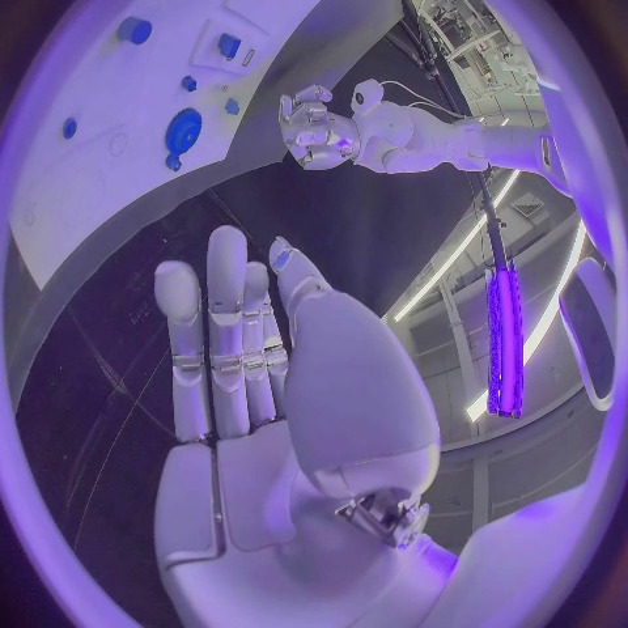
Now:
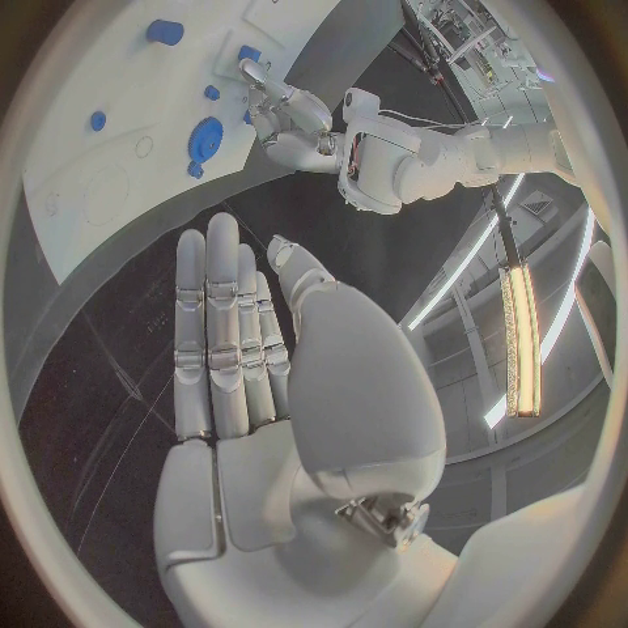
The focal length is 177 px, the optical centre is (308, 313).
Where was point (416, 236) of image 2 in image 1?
[403, 229]
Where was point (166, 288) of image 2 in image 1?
[149, 278]
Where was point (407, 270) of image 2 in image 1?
[393, 262]
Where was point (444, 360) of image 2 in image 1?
[428, 352]
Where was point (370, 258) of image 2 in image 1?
[357, 249]
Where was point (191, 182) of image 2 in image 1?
[170, 174]
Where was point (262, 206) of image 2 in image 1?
[247, 194]
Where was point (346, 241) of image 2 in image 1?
[332, 232]
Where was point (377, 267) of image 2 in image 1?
[363, 259]
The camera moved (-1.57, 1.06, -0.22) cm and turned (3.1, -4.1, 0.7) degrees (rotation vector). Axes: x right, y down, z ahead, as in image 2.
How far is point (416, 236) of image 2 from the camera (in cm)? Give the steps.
Same point in image 1: (403, 229)
Lens distortion: too large to triangulate
Estimated depth ≈ 98.4 cm
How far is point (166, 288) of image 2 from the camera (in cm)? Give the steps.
Same point in image 1: (149, 278)
Lens distortion: too large to triangulate
Estimated depth ≈ 58.9 cm
